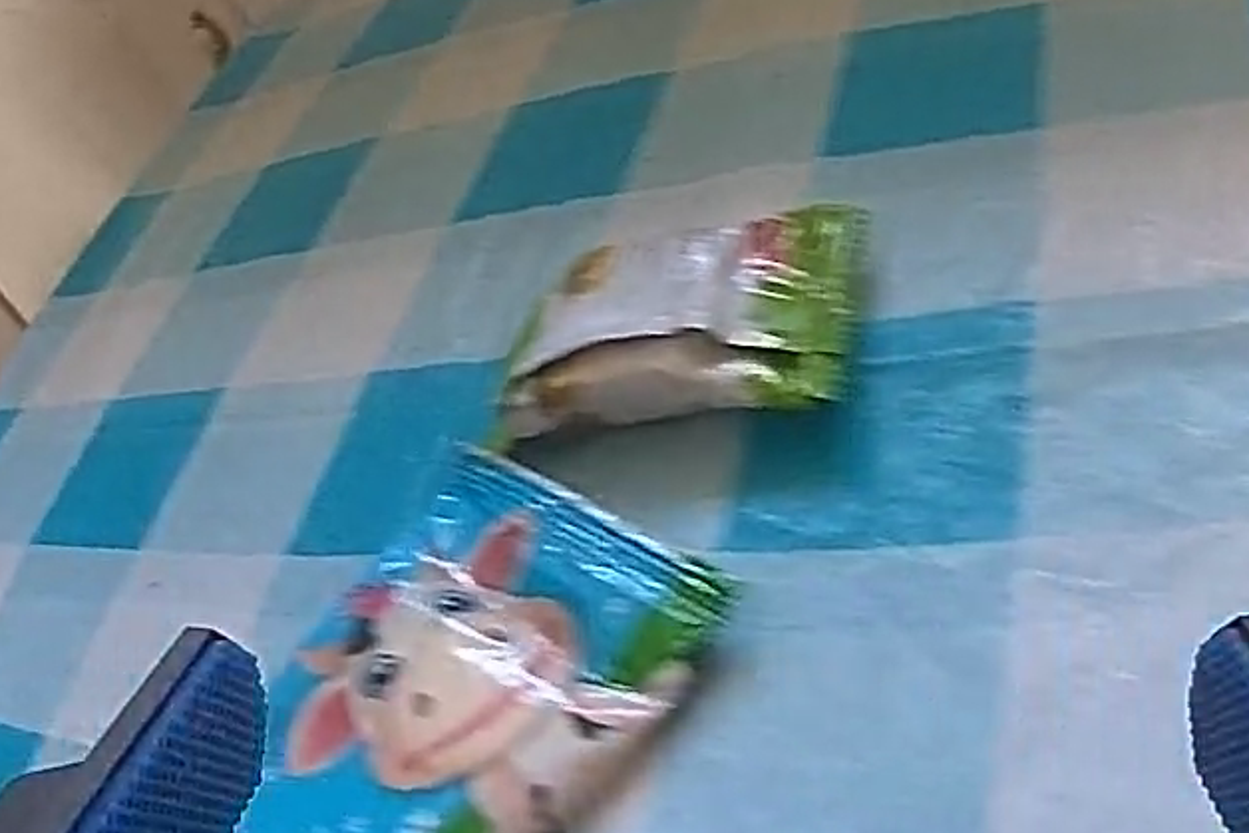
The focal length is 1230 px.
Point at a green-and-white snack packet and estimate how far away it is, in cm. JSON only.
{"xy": [703, 321], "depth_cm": 23.7}
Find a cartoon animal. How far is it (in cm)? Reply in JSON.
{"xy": [458, 678], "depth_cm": 20.6}
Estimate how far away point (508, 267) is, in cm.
31.6
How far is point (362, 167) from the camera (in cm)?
39.1
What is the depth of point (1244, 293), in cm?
21.9
